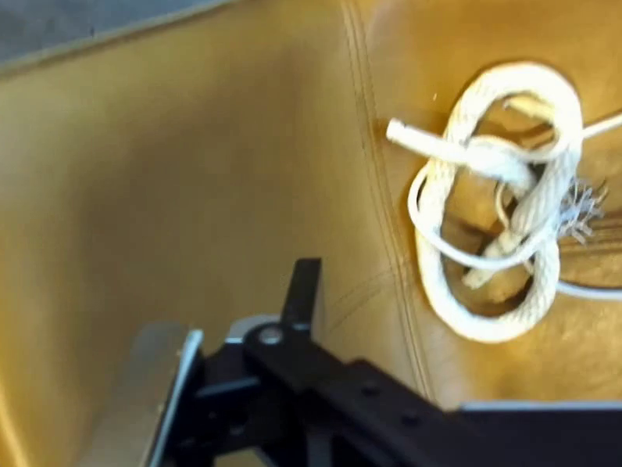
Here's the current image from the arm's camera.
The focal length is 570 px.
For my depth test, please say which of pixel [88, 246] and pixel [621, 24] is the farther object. pixel [621, 24]
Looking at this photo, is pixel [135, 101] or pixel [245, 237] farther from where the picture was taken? pixel [245, 237]
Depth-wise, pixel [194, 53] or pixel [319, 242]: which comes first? pixel [194, 53]
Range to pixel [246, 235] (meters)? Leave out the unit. 0.305
